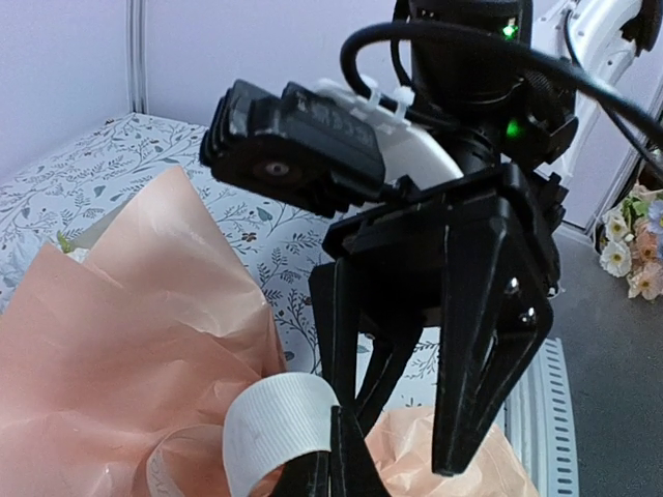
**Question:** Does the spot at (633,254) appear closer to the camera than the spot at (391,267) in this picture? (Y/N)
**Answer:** N

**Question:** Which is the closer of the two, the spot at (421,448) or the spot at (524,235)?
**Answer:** the spot at (524,235)

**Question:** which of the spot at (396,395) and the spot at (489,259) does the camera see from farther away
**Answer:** the spot at (396,395)

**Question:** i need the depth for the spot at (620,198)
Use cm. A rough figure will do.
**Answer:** 51 cm

